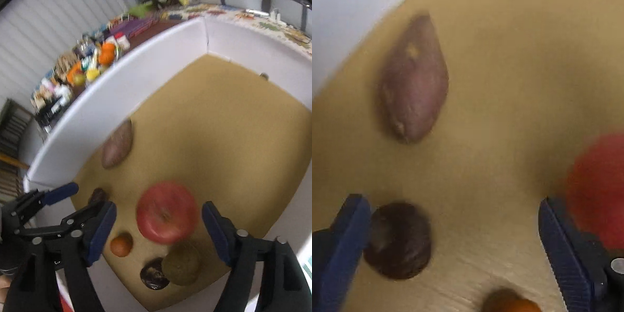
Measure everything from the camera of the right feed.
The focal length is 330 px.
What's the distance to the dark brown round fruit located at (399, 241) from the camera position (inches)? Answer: Around 6.3 inches.
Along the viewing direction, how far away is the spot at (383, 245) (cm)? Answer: The camera is 16.0 centimetres from the spot at (383, 245).
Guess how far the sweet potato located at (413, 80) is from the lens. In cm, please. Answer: It's roughly 16.8 centimetres from the lens.
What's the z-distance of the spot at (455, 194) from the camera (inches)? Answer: 7.6 inches, roughly.
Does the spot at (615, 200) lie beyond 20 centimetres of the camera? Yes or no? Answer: no
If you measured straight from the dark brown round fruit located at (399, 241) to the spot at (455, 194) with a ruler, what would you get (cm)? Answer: ~4.7 centimetres
